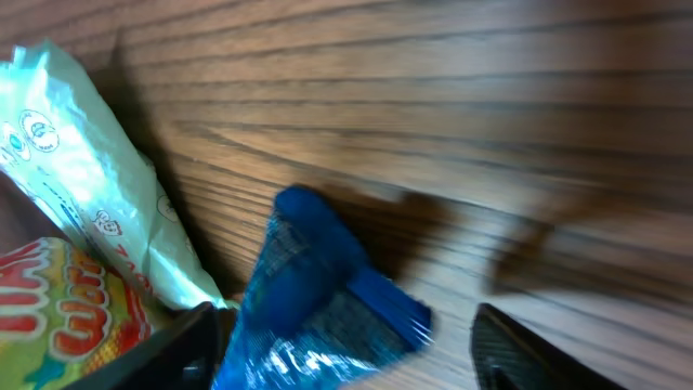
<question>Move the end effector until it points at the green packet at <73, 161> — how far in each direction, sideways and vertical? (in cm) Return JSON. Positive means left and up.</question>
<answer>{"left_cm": 9.3, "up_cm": 3.1}</answer>
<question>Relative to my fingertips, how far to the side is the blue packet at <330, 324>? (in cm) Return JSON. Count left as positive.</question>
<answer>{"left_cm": 0.3}</answer>
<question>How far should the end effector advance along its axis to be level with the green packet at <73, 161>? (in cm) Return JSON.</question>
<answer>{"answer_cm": 4.1}</answer>
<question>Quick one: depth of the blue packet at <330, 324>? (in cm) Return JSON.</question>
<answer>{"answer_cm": 9.3}</answer>
